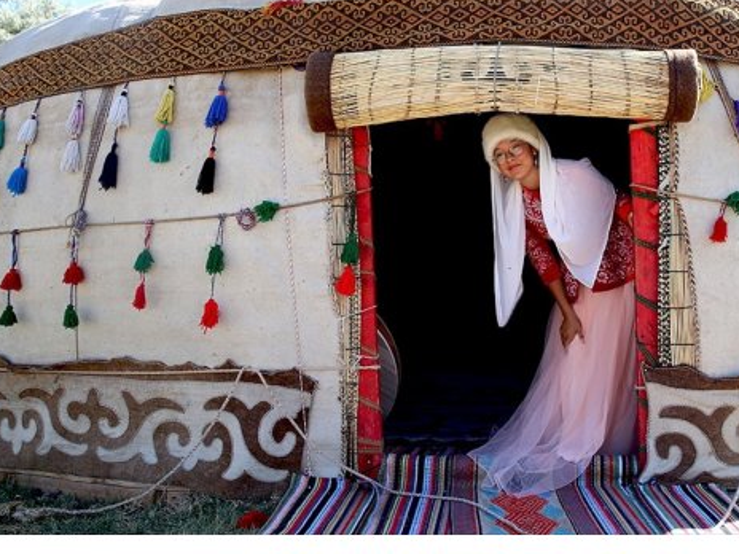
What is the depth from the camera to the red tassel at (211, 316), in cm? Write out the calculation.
Edges: (213, 298), (206, 331)
Real span across the line of sight ≈ 13.8 cm
Apparent span = √((213 - 206)² + (331 - 298)²) = 34 px
Focal length ≈ 840 px
Distance = focal length × real span / apparent span = 840 × 13.8 / 34 = 340.9 cm
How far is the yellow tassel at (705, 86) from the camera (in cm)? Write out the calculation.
Edges: (705, 64), (702, 103)
Real span across the line of sight ≈ 16.1 cm
Apparent span = √((705 - 702)² + (103 - 64)²) = 39 px
Distance = focal length × real span / apparent span = 840 × 16.1 / 39 = 346.8 cm
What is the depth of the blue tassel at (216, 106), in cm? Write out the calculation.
Edges: (223, 78), (206, 127)
Real span across the line of sight ≈ 21.7 cm
Apparent span = √((223 - 206)² + (127 - 78)²) = 52 px
Distance = focal length × real span / apparent span = 840 × 21.7 / 52 = 350.5 cm
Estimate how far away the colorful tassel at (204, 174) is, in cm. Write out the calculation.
Edges: (215, 147), (202, 195)
Real span across the line of sight ≈ 20.4 cm
Apparent span = √((215 - 202)² + (195 - 147)²) = 50 px
Distance = focal length × real span / apparent span = 840 × 20.4 / 50 = 342.7 cm
